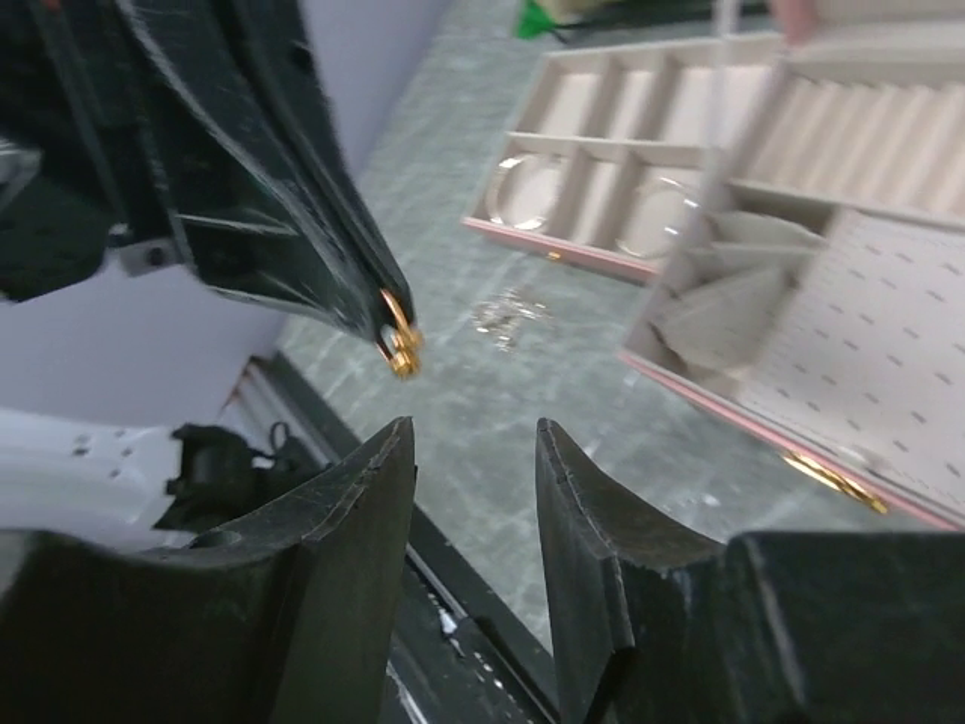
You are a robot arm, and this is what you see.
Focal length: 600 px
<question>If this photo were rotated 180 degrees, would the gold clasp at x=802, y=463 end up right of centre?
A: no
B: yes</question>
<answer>A</answer>
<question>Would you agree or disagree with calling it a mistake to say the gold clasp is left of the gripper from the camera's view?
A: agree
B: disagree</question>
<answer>A</answer>
